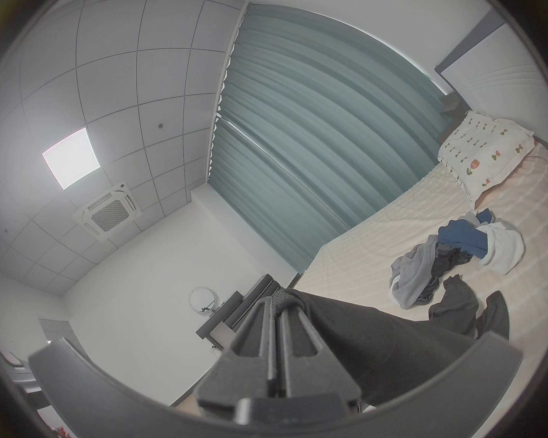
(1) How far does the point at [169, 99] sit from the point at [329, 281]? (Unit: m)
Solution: 2.55
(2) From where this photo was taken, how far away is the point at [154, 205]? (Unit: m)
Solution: 2.48
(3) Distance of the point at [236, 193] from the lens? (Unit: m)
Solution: 2.92
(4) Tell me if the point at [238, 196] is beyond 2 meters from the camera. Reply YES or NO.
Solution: YES
